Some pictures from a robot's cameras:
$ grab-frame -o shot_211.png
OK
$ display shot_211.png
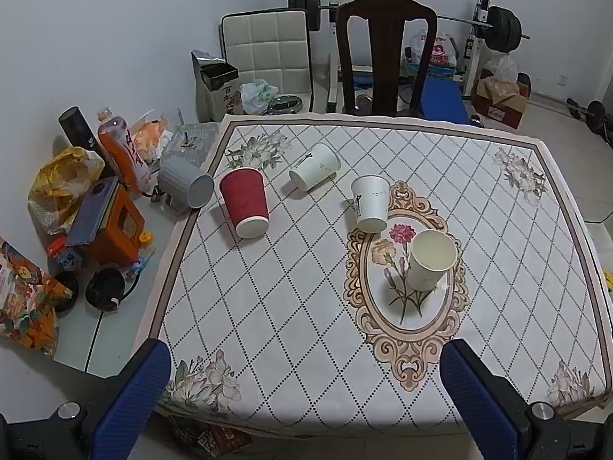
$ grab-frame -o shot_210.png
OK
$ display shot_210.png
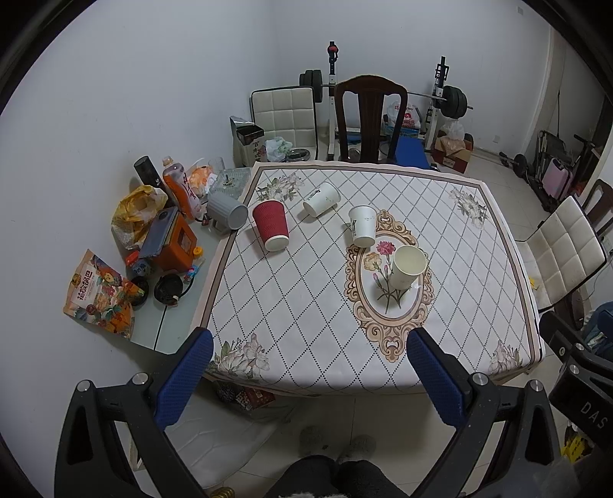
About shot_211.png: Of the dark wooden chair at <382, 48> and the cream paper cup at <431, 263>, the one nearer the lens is the cream paper cup.
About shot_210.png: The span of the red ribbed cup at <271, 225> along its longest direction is 130 mm.
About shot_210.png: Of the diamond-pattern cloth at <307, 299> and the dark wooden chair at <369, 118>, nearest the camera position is the diamond-pattern cloth.
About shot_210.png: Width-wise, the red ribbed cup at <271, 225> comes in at 74 mm.
